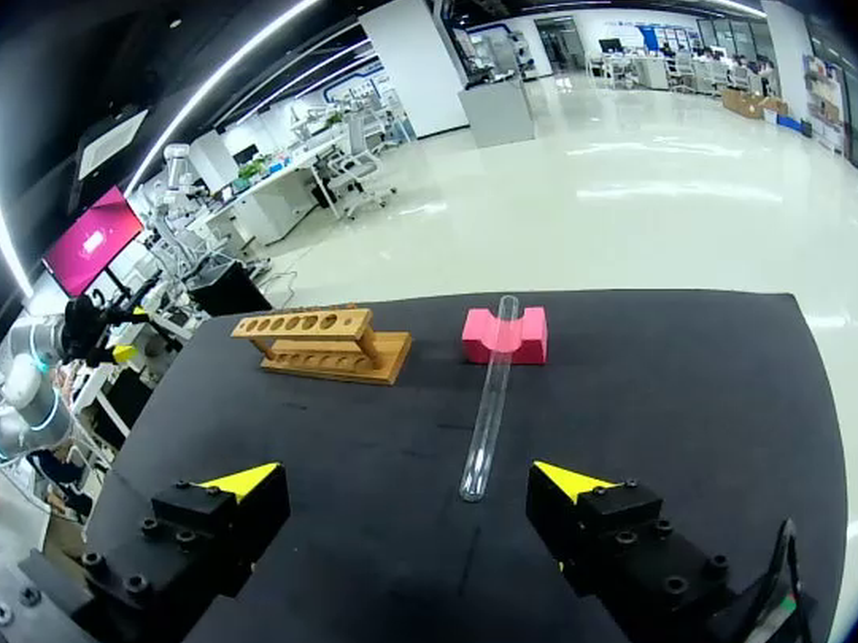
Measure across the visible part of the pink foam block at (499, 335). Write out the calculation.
Actual span ≈ 8.0 cm
Opposite edges: (463, 335), (547, 335)
Span in pixels = 547 - 463 = 84 px
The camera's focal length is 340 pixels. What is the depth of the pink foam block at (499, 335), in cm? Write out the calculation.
Distance = focal length · actual span / span in pixels = 340 · 8.0 / 84 = 32.4 cm
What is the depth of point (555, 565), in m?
0.191
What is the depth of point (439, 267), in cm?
198.8
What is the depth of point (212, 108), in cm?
395.3
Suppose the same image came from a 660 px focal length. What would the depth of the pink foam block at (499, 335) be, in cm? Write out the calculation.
Distance = focal length · actual span / span in pixels = 660 · 8.0 / 84 = 62.9 cm
